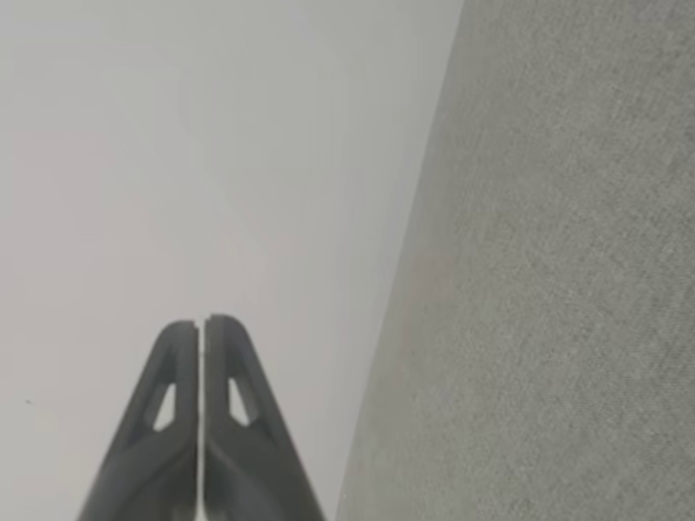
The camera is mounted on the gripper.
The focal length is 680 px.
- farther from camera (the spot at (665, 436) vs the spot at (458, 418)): spot at (458, 418)
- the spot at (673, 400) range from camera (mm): 211
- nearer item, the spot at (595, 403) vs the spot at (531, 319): spot at (595, 403)
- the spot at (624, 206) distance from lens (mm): 232
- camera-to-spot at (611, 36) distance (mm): 241
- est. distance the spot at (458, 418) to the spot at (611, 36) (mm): 187
